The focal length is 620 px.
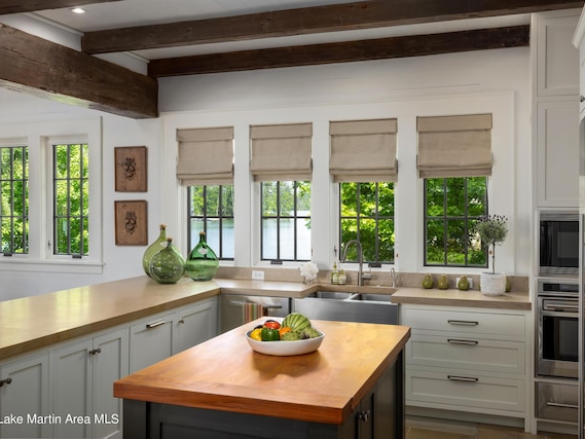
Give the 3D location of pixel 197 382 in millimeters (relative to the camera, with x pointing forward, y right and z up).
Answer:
(2211, -339, -586)

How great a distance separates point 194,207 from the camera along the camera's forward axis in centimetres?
571

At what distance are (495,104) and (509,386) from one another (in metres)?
2.05

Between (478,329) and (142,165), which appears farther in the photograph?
(142,165)

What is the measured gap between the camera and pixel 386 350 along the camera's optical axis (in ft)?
9.01

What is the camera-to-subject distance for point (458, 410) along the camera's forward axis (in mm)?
4390

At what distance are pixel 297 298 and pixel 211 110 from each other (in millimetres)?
1927

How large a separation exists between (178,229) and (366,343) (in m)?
3.14

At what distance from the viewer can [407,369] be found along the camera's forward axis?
447cm

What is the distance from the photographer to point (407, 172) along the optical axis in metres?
4.90

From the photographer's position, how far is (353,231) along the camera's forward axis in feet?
17.1

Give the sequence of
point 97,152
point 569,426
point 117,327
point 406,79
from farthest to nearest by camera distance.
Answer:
point 97,152
point 406,79
point 569,426
point 117,327

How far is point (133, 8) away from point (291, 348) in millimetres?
2720

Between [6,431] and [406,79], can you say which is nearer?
[6,431]

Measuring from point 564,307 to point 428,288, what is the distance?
3.42ft

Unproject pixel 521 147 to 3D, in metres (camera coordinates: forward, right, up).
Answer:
(4.60, 1.70, 0.53)

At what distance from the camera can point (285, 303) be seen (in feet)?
15.3

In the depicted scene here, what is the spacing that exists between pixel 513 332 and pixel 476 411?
0.62 m

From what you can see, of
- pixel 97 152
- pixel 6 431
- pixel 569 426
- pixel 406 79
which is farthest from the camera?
pixel 97 152

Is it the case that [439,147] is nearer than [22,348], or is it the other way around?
[22,348]

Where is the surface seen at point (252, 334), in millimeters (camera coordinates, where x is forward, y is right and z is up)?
(2686, -174, -501)

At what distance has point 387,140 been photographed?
4.94m

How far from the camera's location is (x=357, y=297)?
4.89m
